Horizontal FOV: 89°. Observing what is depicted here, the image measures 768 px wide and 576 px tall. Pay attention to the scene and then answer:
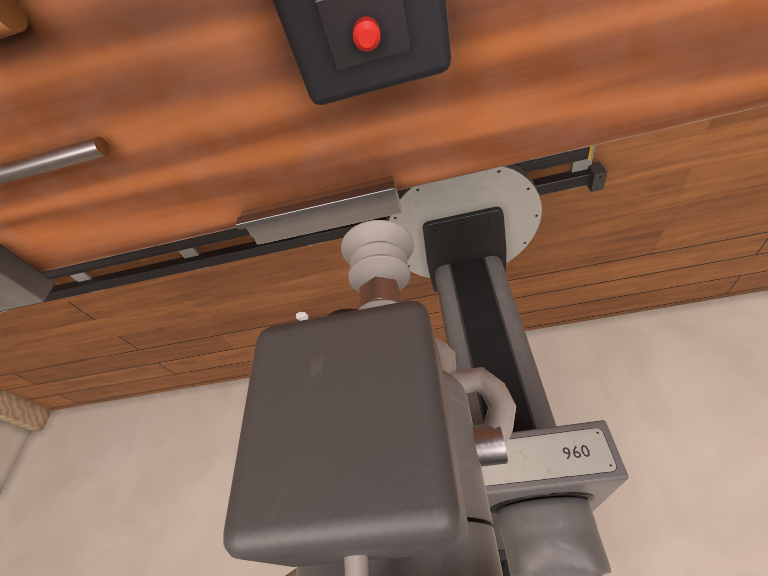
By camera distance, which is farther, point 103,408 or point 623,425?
point 103,408

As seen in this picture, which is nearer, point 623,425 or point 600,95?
point 600,95

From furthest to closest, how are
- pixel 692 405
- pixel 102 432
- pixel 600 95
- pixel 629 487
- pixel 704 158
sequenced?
1. pixel 102 432
2. pixel 692 405
3. pixel 629 487
4. pixel 704 158
5. pixel 600 95

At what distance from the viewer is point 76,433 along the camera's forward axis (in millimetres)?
2297

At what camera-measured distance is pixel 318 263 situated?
1547mm

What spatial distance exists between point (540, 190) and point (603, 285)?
74.6 centimetres

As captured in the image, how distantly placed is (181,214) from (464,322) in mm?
800

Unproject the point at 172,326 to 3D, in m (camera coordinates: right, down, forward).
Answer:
(-0.981, 0.179, 1.821)

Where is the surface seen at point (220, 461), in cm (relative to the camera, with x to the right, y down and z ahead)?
(-82.7, 87.7, 198.4)

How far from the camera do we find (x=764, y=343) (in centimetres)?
172.9

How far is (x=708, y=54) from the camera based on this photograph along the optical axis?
308 mm

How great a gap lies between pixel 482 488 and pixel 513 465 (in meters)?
0.550

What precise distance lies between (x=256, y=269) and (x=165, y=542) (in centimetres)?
136.5

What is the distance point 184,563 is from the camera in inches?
68.24

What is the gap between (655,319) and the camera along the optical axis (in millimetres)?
1908

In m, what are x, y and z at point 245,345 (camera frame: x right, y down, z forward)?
(-0.700, 0.291, 1.985)

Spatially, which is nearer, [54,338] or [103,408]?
[54,338]

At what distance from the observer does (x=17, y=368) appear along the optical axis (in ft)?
6.666

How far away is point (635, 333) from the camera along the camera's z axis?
188.9 cm

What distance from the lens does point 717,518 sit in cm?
141.2

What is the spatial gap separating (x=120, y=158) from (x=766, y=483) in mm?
2135

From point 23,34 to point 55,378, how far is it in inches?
98.67

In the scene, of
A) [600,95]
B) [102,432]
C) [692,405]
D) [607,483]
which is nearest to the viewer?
[600,95]
